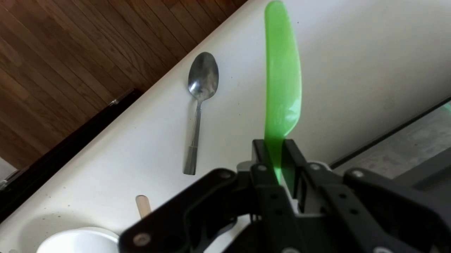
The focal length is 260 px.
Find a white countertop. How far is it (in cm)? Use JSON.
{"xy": [233, 115], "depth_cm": 31.7}
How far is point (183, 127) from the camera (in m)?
0.32
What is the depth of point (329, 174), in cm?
12.4
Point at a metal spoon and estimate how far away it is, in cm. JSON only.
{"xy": [203, 77], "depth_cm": 27.6}
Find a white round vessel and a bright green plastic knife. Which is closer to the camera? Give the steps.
White round vessel: pixel (80, 242), depth ~ 36.4 cm
Bright green plastic knife: pixel (281, 70), depth ~ 15.2 cm
Compare the depths: 15.2 < 36.4
Closer: bright green plastic knife
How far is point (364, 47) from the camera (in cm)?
29.0
